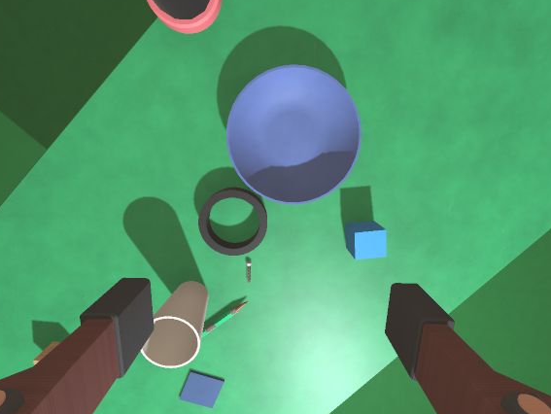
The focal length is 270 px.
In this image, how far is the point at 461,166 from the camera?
403 mm

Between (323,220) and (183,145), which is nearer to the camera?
(183,145)

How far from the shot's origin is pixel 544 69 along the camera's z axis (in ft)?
1.225

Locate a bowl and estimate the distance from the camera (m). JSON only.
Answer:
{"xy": [293, 134], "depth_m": 0.380}

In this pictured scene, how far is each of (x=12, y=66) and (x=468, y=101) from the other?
1.675m

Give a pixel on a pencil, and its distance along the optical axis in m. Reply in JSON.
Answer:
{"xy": [223, 319], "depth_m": 0.439}

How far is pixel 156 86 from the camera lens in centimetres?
36.4

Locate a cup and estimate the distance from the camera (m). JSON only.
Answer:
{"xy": [175, 334], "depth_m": 0.390}

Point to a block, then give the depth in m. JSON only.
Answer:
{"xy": [365, 239], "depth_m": 0.377}

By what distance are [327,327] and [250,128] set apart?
347 millimetres

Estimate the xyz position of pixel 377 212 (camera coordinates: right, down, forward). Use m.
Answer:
(0.159, 0.008, 0.416)

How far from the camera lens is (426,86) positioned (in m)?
0.374

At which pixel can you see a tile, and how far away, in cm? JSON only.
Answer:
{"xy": [201, 389], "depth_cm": 47.8}

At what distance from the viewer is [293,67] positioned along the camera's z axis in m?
0.326

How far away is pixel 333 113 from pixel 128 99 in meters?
0.276

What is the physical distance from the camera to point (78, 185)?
392mm

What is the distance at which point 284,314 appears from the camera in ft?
1.486

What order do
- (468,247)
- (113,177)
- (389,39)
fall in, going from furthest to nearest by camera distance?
(468,247) → (113,177) → (389,39)

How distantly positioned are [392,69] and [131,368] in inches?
24.51

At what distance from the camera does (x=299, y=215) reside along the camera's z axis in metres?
0.413

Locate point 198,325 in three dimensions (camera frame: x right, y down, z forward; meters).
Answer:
(-0.097, 0.150, 0.349)

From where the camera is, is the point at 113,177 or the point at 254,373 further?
the point at 254,373

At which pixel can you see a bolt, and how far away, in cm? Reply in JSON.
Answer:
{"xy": [249, 270], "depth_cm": 42.5}
